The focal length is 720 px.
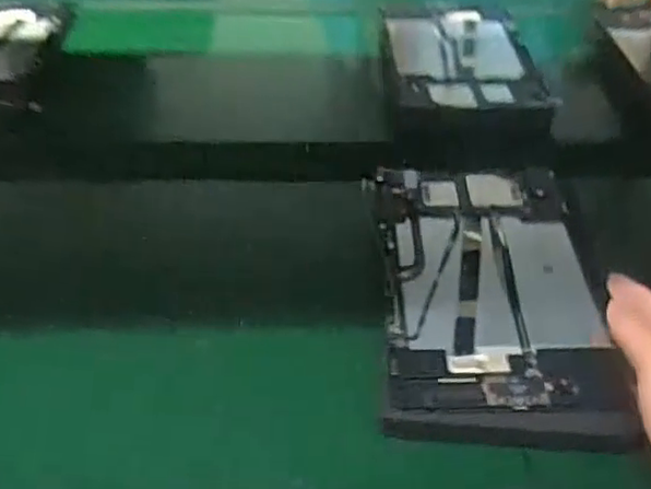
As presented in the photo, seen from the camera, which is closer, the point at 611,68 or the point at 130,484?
the point at 130,484

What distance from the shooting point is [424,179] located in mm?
594

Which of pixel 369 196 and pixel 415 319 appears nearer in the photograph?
pixel 415 319

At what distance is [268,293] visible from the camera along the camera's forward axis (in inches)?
23.31

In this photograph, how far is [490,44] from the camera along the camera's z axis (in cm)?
77.5

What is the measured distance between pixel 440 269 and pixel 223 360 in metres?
0.20

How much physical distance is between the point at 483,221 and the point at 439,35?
30.5 centimetres

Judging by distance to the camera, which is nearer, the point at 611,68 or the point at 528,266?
the point at 528,266

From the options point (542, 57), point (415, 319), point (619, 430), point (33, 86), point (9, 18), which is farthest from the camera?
point (542, 57)

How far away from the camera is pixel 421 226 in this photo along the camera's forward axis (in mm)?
553

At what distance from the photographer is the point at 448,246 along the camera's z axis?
1.754 feet

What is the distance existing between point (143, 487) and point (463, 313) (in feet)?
0.93

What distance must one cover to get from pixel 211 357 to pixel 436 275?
7.86 inches

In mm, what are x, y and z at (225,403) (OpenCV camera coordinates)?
(-80, 128, 587)

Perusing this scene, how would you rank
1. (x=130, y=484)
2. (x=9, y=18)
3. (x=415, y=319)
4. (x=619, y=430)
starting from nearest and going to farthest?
(x=619, y=430) < (x=415, y=319) < (x=130, y=484) < (x=9, y=18)

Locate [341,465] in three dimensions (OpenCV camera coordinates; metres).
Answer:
(0.013, 0.171, 0.562)

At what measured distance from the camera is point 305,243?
58.8cm

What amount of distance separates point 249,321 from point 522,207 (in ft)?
0.78

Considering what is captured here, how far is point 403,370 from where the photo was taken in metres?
0.45

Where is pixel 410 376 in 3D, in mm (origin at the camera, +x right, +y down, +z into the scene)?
(52, 81, 443)

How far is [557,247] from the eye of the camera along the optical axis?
0.53 metres

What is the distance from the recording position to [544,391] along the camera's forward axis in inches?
17.01

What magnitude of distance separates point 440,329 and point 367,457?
0.463ft
